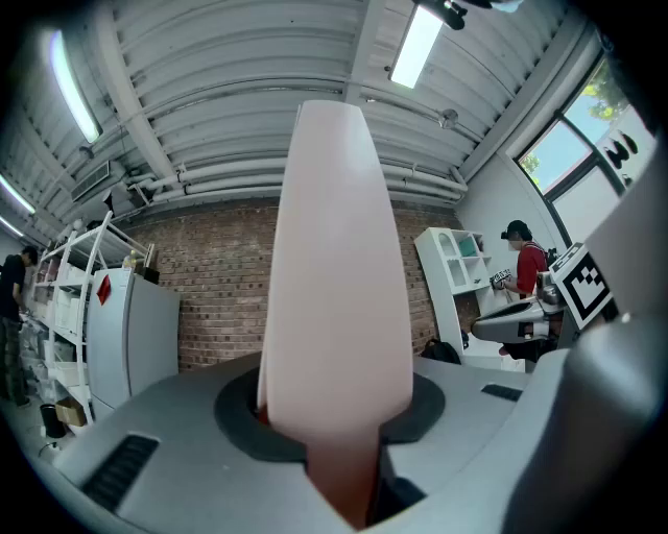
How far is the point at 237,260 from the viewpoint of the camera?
125.4 centimetres

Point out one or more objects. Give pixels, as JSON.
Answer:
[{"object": "folder", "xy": [334, 292]}]

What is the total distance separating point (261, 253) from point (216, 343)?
0.827 meters

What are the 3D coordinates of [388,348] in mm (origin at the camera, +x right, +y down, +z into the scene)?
(24, 35, 60)

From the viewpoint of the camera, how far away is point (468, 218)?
1958 mm

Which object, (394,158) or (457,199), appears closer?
(394,158)

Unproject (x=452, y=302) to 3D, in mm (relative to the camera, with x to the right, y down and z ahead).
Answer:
(1032, 310, 1151)

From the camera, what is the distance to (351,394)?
0.052 m

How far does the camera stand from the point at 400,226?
1.739 m

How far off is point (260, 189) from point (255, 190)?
0.174 ft

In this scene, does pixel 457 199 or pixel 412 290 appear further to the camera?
pixel 457 199

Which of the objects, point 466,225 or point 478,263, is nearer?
point 478,263

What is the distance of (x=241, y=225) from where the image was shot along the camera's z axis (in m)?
1.381

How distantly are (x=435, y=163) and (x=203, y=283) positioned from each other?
313.6 centimetres

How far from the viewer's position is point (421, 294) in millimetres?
1456

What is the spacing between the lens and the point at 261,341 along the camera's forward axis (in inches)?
41.85

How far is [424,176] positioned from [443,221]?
82.7cm

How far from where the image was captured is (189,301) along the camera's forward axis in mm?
1039
